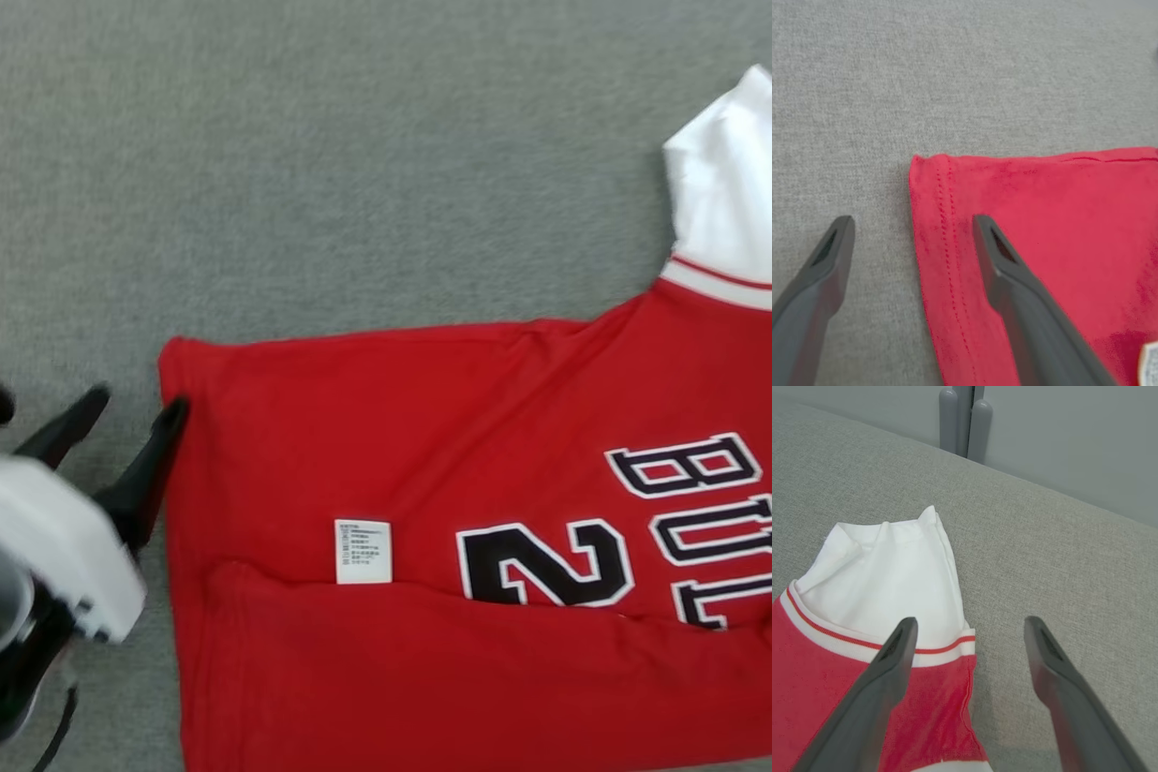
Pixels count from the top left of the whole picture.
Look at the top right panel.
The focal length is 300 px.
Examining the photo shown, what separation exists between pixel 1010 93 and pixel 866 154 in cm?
10.0

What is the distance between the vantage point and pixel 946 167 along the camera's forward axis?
0.140 metres

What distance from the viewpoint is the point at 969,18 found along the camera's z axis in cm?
20.4

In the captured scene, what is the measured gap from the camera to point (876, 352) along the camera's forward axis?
105 millimetres

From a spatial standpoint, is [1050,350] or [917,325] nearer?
[1050,350]

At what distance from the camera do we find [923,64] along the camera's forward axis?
169 millimetres

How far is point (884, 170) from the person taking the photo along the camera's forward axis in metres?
0.134

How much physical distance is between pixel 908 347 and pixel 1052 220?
9.4 centimetres

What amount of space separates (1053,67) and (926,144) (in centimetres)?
12.1

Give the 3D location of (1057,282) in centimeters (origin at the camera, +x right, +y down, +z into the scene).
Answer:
(4.4, 4.3, 14.7)

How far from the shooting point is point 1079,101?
0.695ft

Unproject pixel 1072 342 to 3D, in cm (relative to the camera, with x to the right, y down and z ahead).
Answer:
(2.3, 3.2, 6.5)

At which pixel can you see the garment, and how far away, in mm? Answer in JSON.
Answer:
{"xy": [1079, 213], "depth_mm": 169}

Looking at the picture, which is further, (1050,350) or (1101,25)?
(1101,25)

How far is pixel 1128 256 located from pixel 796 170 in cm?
17.4

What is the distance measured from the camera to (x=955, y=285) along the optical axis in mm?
125

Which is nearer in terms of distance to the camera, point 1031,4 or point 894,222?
point 894,222

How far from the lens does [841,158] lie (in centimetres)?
12.7
